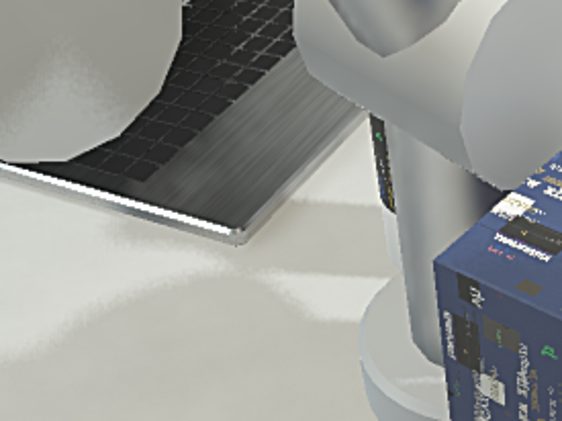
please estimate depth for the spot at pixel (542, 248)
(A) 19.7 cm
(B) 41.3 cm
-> B
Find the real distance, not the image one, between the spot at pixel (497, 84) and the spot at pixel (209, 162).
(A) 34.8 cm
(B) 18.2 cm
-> A
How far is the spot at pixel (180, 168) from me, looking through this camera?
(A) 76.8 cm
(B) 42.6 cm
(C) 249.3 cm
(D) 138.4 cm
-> A
